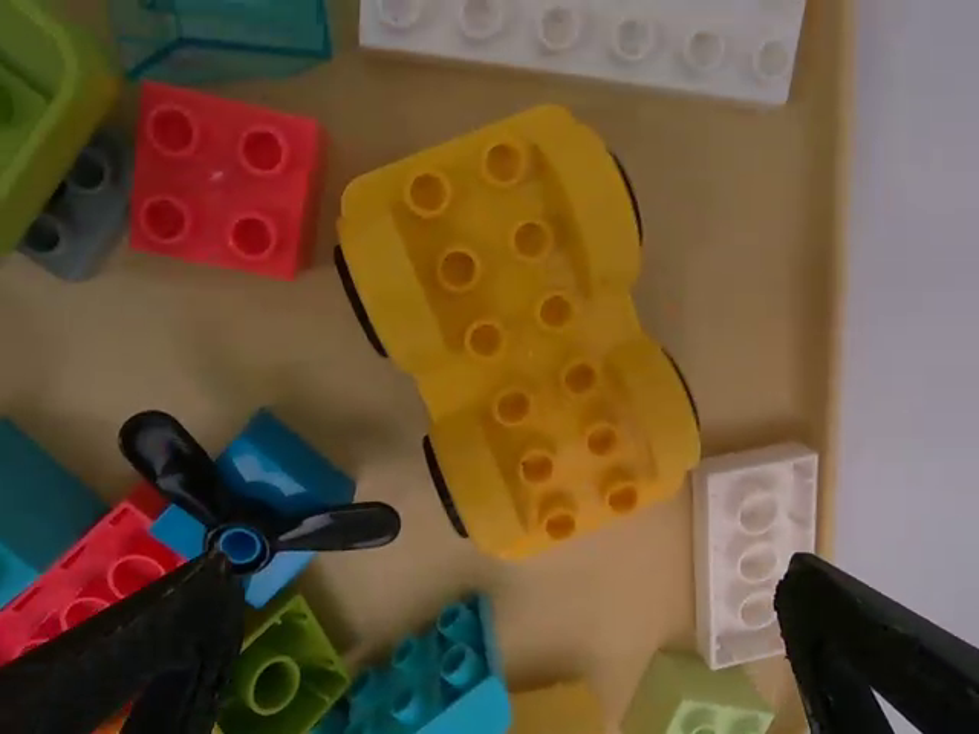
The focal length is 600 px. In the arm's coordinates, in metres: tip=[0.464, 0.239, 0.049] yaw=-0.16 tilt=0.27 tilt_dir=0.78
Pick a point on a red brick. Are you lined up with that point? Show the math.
Red brick: at (227, 179)
Spot straight below the gripper: (478, 493)
Error right in the image ≈ -0.047 m
Error up in the image ≈ 0.065 m
Image right, in the arm's axes = (cos(yaw), sin(yaw)) = (cos(-0.16), sin(-0.16)) = (0.987, -0.159)
Image up, in the arm's axes = (-sin(yaw), cos(yaw)) = (0.159, 0.987)
Move = error right · image right + error up · image up = -0.047 · (0.987, -0.159) + 0.065 · (0.159, 0.987) = (-0.036, 0.072) m
Target = tip + move = (0.464, 0.239) + (-0.036, 0.072) = (0.428, 0.311) m
Length of the move = √((-0.036)² + 0.072²) = 0.080 m
Lined up (within 0.02 m)? 0.080 ≥ 0.02, so no
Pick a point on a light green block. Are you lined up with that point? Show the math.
Light green block: at (696, 699)
Spot straight below the gripper: (478, 493)
Error right in the image ≈ 0.065 m
Error up in the image ≈ -0.077 m
Image right, in the arm's axes = (cos(yaw), sin(yaw)) = (cos(-0.16), sin(-0.16)) = (0.987, -0.159)
Image up, in the arm's axes = (-sin(yaw), cos(yaw)) = (0.159, 0.987)
Move = error right · image right + error up · image up = 0.065 · (0.987, -0.159) + (-0.077) · (0.159, 0.987) = (0.052, -0.086) m
Target = tip + move = (0.464, 0.239) + (0.052, -0.086) = (0.516, 0.153) m
Length of the move = √(0.052² + (-0.086)²) = 0.100 m
Lined up (within 0.02 m)? 0.100 ≥ 0.02, so no
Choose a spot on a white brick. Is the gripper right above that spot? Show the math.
White brick: at (757, 555)
Spot straight below the gripper: (478, 493)
Error right in the image ≈ 0.083 m
Error up in the image ≈ -0.034 m
Image right, in the arm's axes = (cos(yaw), sin(yaw)) = (cos(-0.16), sin(-0.16)) = (0.987, -0.159)
Image up, in the arm's axes = (-sin(yaw), cos(yaw)) = (0.159, 0.987)
Move = error right · image right + error up · image up = 0.083 · (0.987, -0.159) + (-0.034) · (0.159, 0.987) = (0.077, -0.047) m
Target = tip + move = (0.464, 0.239) + (0.077, -0.047) = (0.541, 0.192) m
Length of the move = √(0.077² + (-0.047)²) = 0.090 m
Lined up (within 0.02 m)? 0.090 ≥ 0.02, so no
